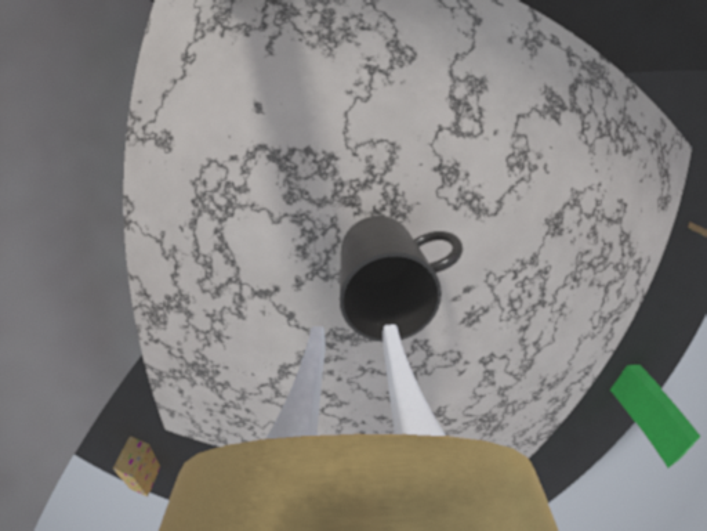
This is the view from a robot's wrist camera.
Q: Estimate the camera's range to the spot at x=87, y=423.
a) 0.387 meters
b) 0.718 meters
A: a
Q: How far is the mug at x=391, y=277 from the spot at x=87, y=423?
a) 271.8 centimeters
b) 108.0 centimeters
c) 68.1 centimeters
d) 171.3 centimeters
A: c
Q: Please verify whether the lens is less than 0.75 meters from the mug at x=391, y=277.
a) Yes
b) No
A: a
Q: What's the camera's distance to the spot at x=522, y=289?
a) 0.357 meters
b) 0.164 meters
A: a
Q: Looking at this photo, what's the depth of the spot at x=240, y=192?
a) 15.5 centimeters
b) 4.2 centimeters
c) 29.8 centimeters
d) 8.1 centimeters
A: c
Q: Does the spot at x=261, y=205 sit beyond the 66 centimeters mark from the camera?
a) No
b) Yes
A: a
